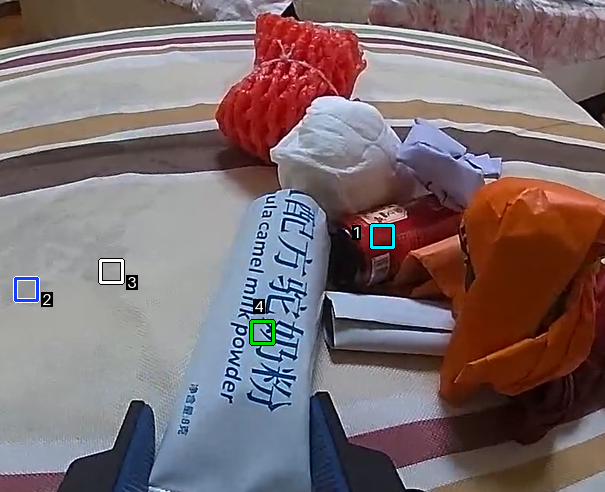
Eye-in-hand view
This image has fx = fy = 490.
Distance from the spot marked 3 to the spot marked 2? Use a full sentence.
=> The actual distance between the spot marked 2 and the spot marked 3 is close to 30 millimeters.
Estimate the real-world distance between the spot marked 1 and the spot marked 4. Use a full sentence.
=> The vector from the spot marked 1 to the spot marked 4 has a length of 53 millimeters.
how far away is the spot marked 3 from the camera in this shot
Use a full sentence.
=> Seen from the camera, the spot marked 3 lies at a depth of 155 millimeters.
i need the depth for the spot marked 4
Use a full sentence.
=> Measured from the camera, the spot marked 4 is 120 millimeters away.
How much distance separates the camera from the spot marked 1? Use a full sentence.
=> Looking through the camera, the spot marked 1 is about 151 millimeters away.
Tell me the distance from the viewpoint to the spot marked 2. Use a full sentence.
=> The spot marked 2 has a depth from the camera of 145 millimeters.
